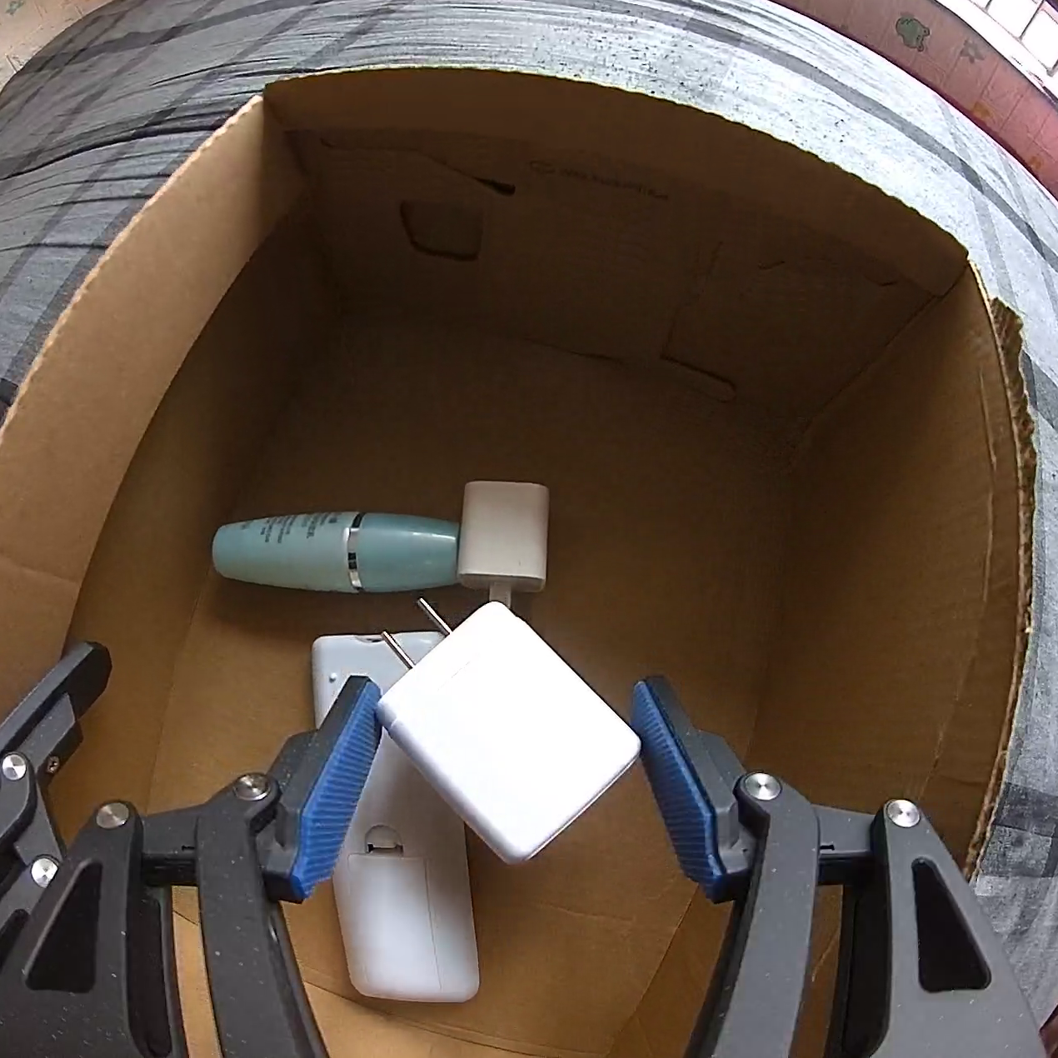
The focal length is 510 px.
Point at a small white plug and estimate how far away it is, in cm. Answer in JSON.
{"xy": [504, 538], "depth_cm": 15.1}
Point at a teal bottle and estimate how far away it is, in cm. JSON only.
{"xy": [336, 551], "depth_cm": 15.2}
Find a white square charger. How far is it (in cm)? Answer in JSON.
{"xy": [511, 734], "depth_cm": 10.7}
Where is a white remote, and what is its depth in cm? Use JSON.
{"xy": [402, 875], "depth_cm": 13.4}
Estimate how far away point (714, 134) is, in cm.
8.8
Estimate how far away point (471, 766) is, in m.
0.103
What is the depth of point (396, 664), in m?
0.154
